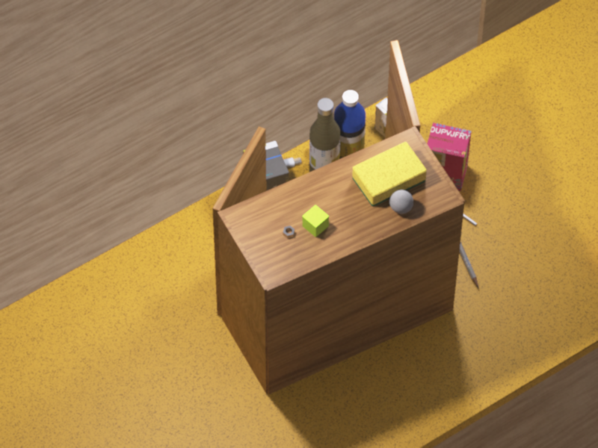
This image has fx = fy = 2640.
Query: Report the point-to-point distance between the sponge near (389, 173) and the bottle near (324, 137). Measure in metres.
Result: 0.39 m
Query: the depth at the ball near (401, 201), in metres?
Result: 4.74 m
Query: dist the ball near (401, 201) to the box near (451, 151), in metres?
Result: 0.45 m
Query: Which is nearer to the camera, would you say: the box near (451, 151) or pixel (35, 91)?
Result: the box near (451, 151)
Query: What's the depth to the bottle near (324, 137), in metres?
Result: 5.14 m
Query: Checking: how far is the sponge near (389, 173) from my camera right now, in metres?
Result: 4.77 m
Query: Depth of pixel (37, 18) minus depth of pixel (331, 115), in metres?
Result: 1.26 m
